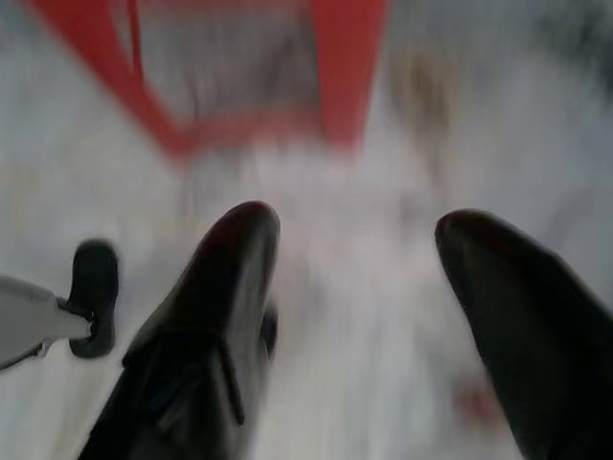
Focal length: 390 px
- Need the closer of the spot at 205,80 and the spot at 124,109 to the camera.
- The spot at 124,109.
- Tell me which of the spot at 460,225 and the spot at 67,419 sits nearer to the lens.
- The spot at 460,225.
